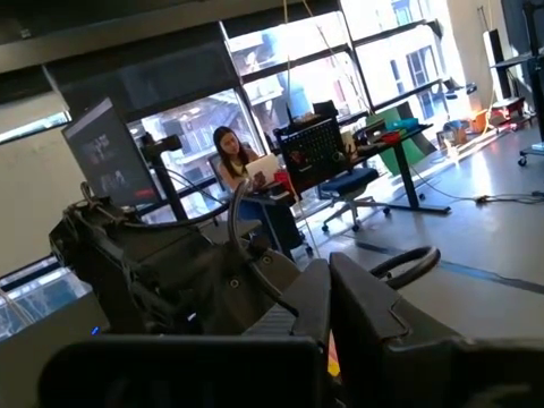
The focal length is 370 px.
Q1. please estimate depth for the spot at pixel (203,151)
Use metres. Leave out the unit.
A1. 3.76

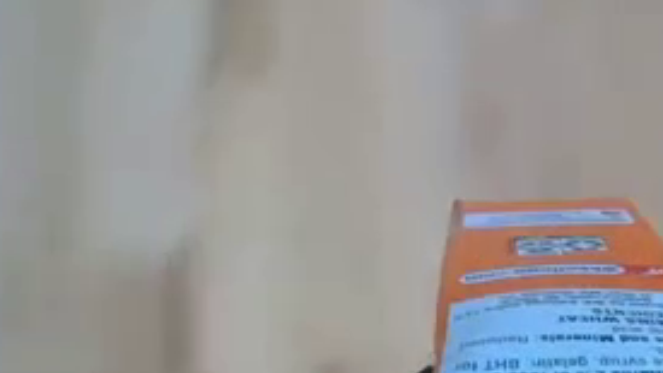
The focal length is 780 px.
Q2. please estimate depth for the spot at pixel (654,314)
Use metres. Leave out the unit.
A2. 0.09

